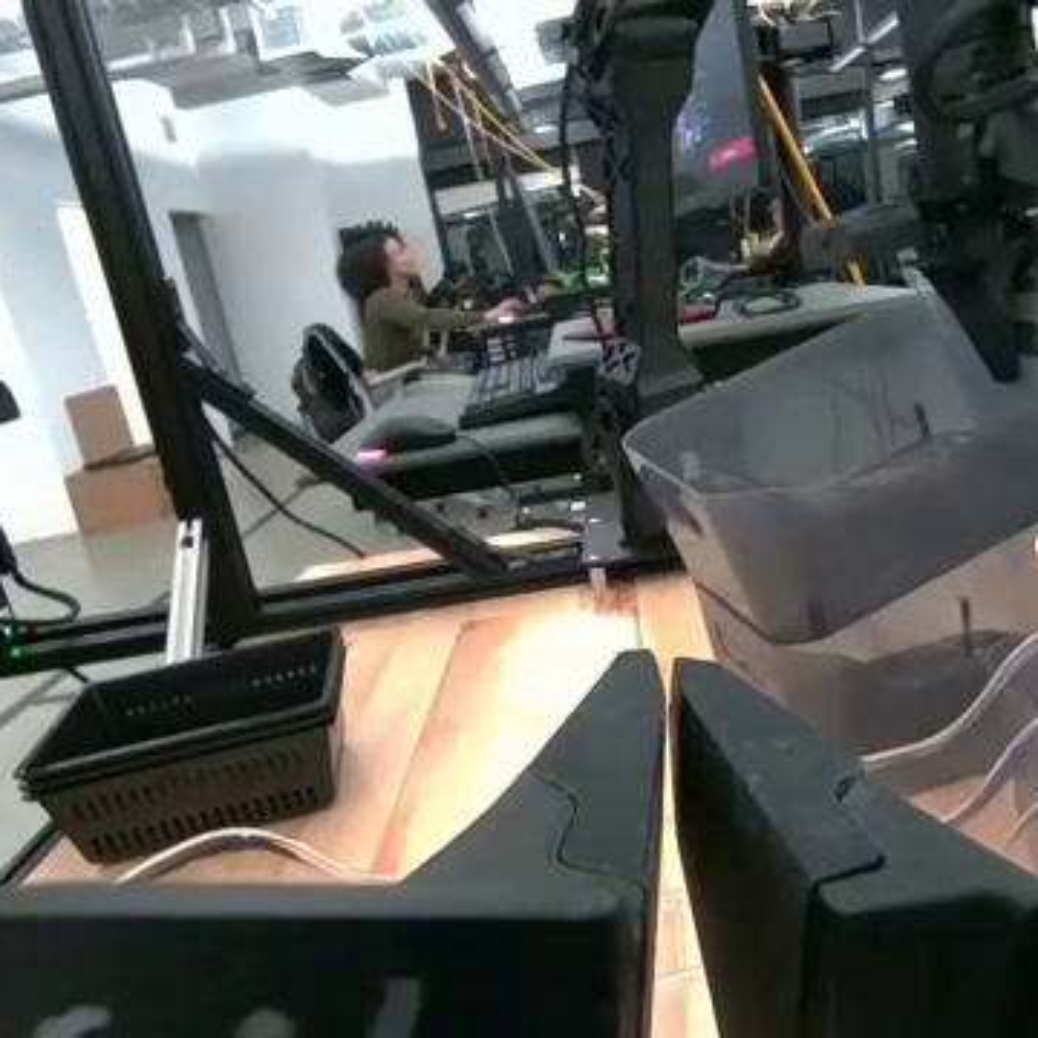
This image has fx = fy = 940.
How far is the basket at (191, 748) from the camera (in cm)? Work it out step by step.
Physical size ≈ 15.7 cm
Edge pixels: (25, 791), (339, 717)
Size in the image = √((339 − 25)² + (791 − 717)²) = 323 px
Depth = focal length × physical size ÷ size in the image = 940 × 15.7 ÷ 323 = 45.7 cm
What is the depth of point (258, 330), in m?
4.853
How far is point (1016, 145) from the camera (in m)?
0.406
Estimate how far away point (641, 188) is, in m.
0.659
